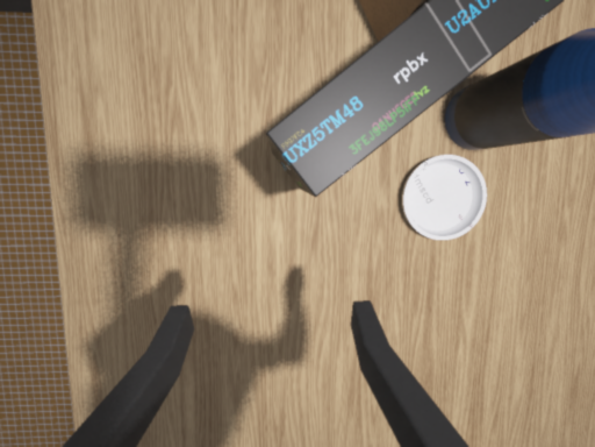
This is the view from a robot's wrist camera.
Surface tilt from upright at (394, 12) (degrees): 0°
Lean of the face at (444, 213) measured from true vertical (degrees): 90°
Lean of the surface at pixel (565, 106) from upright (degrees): 25°
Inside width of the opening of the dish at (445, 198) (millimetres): 63 millimeters
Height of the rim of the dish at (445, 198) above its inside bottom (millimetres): 10 millimeters
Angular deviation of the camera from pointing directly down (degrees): 9°
